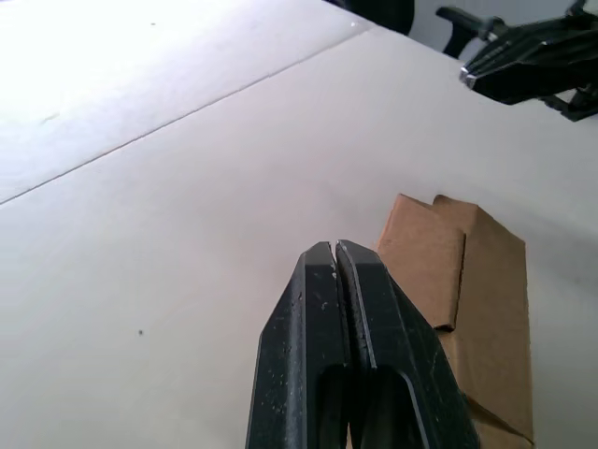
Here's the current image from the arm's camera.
distance from camera to the box @ (467, 291)?
=> 13.6 centimetres
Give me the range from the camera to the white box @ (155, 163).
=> No white box in view, so I can't say.
Depth estimate for pixel (460, 369), please.
=> 11.4 centimetres
